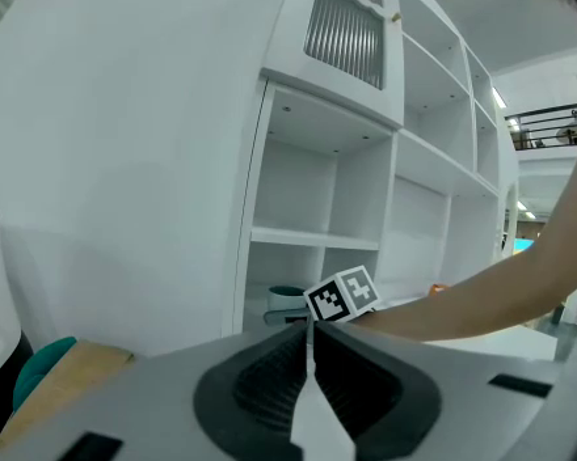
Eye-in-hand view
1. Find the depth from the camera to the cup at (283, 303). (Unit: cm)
35.3
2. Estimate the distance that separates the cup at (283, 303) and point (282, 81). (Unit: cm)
38.0
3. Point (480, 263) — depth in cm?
63.4
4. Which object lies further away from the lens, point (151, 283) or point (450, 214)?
point (450, 214)
